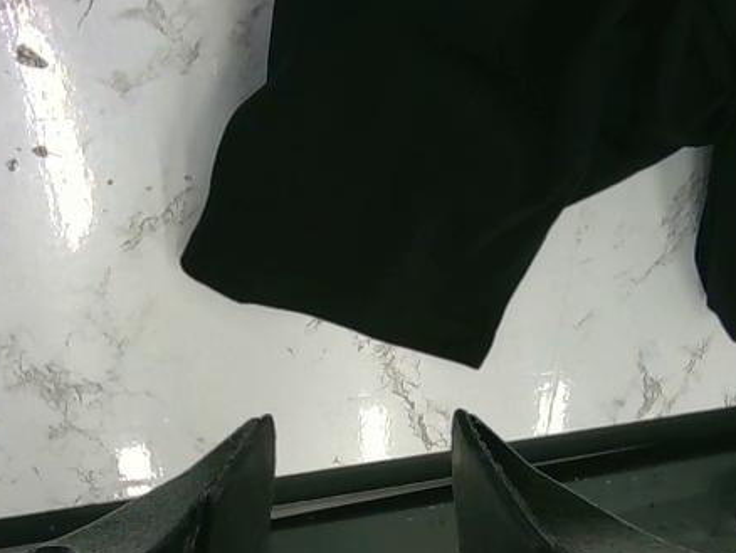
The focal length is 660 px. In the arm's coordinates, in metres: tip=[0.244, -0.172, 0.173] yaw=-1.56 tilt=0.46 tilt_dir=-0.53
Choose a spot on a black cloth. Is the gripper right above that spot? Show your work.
Black cloth: pixel (456, 89)
Going straight down, the gripper lands at: (277, 233)
Gap right in the image: about 0.064 m
Gap up in the image: about 0.057 m
Image right, in the arm's axes = (cos(yaw), sin(yaw)) = (cos(-1.56), sin(-1.56)) = (0.011, -1.000)
Image up, in the arm's axes = (-sin(yaw), cos(yaw)) = (1.000, 0.011)
Move = gap right * image right + gap up * image up = 0.064 * (0.011, -1.000) + 0.057 * (1.000, 0.011) = (0.058, -0.063) m
Goal = tip + move = (0.244, -0.172) + (0.058, -0.063) = (0.302, -0.235) m
Distance to move = sqrt(0.058^2 + (-0.063)^2) = 0.086 m
Lined up (within 0.02 m)? 0.086 >= 0.02, so no
